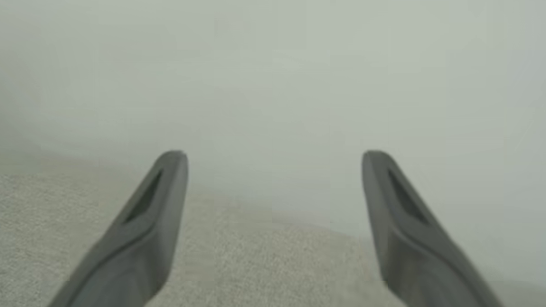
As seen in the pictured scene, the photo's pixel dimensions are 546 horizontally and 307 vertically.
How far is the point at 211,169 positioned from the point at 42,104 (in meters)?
0.268

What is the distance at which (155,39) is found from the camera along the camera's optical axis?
1.727 feet

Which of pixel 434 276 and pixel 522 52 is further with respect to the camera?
pixel 522 52

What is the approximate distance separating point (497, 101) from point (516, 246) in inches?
6.45

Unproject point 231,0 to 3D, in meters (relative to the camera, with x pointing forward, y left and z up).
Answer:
(0.482, 0.046, 0.170)

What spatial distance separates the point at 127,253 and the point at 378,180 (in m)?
0.052

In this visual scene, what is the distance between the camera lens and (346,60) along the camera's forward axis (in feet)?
1.531

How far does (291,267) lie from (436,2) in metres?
0.298

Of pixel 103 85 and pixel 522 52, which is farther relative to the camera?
pixel 103 85

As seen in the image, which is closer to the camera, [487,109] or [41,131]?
[487,109]

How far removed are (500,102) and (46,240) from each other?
0.412 metres

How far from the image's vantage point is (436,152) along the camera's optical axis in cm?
47.1

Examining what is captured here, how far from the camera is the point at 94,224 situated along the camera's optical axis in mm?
295

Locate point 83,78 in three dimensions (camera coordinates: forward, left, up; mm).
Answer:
(579, 251, 101)

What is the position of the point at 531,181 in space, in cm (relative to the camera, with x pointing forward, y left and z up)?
(45.0, -26.4, -2.8)

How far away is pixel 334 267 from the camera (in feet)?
0.945

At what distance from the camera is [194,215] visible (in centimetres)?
32.7

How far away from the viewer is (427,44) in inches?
17.19

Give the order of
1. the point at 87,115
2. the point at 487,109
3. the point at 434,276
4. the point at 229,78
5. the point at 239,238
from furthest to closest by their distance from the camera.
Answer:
1. the point at 87,115
2. the point at 229,78
3. the point at 487,109
4. the point at 239,238
5. the point at 434,276

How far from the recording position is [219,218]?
328 mm

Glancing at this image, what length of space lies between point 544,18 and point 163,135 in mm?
439

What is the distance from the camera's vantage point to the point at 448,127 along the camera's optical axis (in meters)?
0.458

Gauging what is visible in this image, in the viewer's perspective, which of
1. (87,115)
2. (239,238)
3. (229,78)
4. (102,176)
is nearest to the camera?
(239,238)
